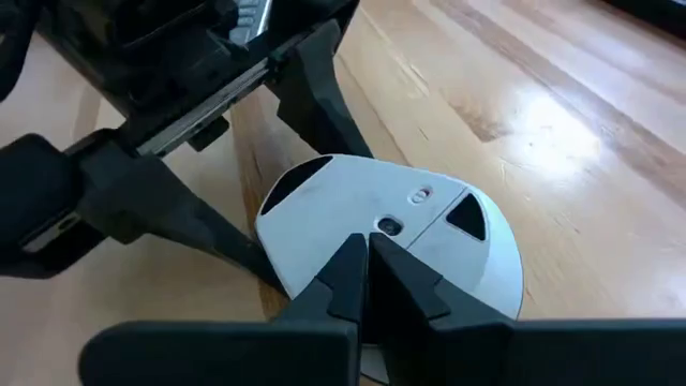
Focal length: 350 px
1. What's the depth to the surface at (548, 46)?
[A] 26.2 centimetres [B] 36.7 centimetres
A
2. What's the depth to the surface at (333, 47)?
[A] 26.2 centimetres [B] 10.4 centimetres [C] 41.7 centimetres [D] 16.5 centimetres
D
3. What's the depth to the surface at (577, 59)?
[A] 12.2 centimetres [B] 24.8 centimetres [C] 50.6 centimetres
B
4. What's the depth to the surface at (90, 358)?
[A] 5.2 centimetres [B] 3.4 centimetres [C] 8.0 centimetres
B
